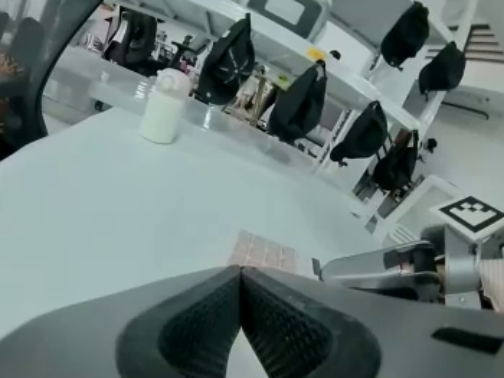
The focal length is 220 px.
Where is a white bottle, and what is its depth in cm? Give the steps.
Pixel: (162, 108)
Edges: (147, 101), (183, 111)
Span in pixels = sqrt((183 - 147)**2 + (111 - 101)**2) = 37 px
Actual span ~ 6.8 cm
Depth = focal length * actual span / span in pixels = 220 * 6.8 / 37 = 40.4 cm
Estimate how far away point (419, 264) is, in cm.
14.5
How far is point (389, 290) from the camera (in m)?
0.155
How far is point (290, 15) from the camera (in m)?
0.625
